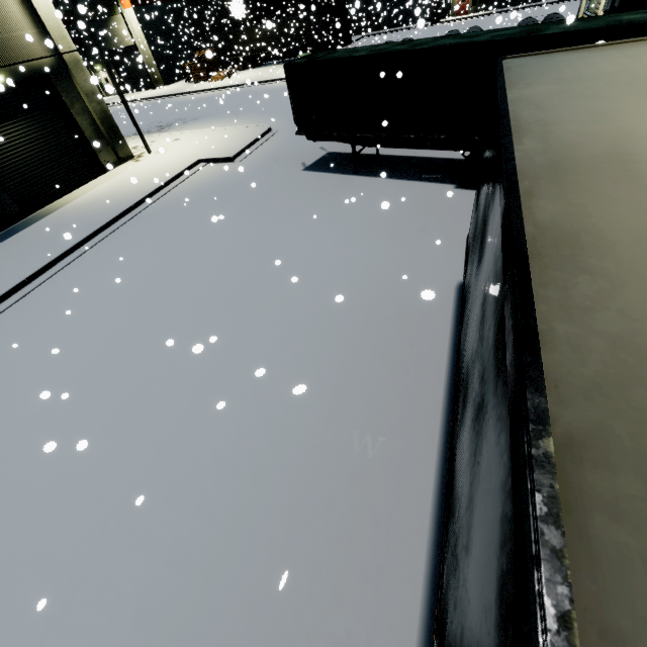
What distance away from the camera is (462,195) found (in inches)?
401

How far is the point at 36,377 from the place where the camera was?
7453mm

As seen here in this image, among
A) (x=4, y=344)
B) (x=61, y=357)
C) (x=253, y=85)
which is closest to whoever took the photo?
(x=61, y=357)

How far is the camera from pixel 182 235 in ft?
37.5

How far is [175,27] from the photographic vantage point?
4241 cm

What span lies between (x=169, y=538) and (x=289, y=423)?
7.62 feet

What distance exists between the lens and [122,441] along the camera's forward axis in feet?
19.3

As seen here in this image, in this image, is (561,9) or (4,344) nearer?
(561,9)

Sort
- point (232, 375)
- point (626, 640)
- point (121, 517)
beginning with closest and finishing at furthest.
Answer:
point (626, 640)
point (121, 517)
point (232, 375)

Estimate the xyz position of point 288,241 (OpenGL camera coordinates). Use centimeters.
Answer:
(-107, 253, -995)

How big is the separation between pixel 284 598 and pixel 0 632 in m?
3.75

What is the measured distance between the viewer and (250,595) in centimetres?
402

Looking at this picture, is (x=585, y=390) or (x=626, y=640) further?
(x=585, y=390)

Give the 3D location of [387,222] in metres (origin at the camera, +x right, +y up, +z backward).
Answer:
(1.94, 3.03, -9.76)

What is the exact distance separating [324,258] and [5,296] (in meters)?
9.98

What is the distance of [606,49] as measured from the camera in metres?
4.06

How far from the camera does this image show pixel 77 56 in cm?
1564

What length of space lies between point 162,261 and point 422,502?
9.83 meters

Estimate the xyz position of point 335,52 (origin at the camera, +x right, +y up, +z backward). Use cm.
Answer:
(41, 966, -1151)

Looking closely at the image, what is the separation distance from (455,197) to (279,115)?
16.8 metres

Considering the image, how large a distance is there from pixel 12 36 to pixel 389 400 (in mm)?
21006

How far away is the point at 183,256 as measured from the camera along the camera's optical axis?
10344 millimetres

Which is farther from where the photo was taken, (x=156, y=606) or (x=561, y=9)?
(x=561, y=9)
